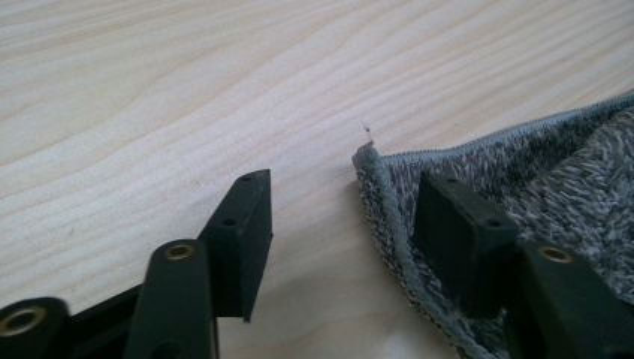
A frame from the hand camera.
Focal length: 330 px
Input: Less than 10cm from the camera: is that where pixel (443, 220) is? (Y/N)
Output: Y.
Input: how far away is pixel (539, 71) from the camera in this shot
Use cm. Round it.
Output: 17cm.
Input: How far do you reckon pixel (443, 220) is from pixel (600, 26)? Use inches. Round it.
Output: 8in.
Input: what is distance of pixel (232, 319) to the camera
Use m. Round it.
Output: 0.11m.
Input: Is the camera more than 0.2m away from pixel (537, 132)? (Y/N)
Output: N.
